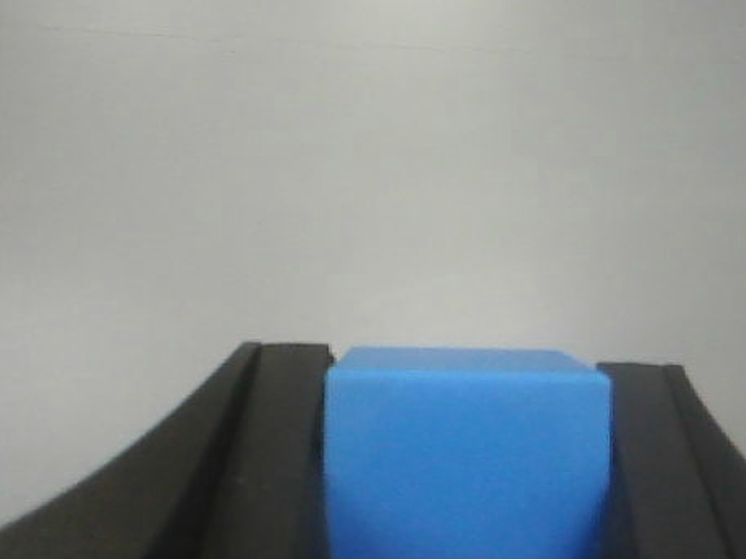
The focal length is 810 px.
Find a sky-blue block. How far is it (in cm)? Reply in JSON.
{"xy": [469, 489], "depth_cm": 9.7}
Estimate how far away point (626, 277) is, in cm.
139.1
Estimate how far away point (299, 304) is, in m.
1.301
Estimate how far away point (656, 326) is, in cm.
133.0
